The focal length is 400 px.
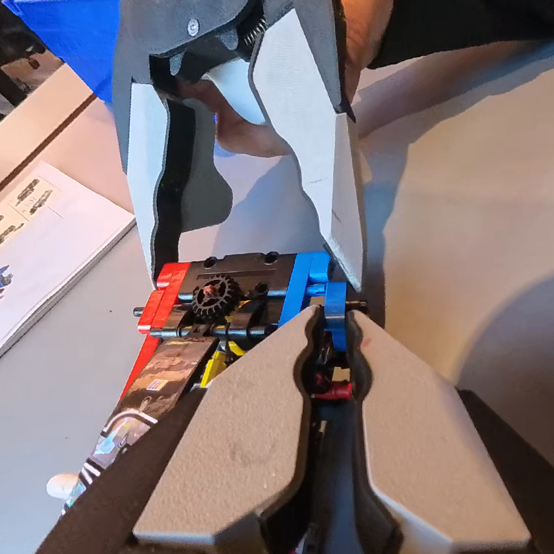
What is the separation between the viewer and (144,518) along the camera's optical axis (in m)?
0.064

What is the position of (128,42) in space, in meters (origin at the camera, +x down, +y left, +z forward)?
(-0.096, 0.060, 0.210)

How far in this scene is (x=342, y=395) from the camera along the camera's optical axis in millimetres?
153

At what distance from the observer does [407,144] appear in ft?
0.878

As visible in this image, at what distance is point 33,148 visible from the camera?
53.9cm

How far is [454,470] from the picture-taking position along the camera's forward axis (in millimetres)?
65

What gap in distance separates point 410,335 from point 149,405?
0.116 m

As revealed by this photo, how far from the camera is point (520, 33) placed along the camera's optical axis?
26.2 centimetres

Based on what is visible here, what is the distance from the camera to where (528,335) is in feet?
0.512

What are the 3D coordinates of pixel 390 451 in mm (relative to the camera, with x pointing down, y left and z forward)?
(35, -23, 71)

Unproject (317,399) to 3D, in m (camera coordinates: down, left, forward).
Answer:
(0.058, -0.020, 0.174)

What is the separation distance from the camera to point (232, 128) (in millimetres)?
237

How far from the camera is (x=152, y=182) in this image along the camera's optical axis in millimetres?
207
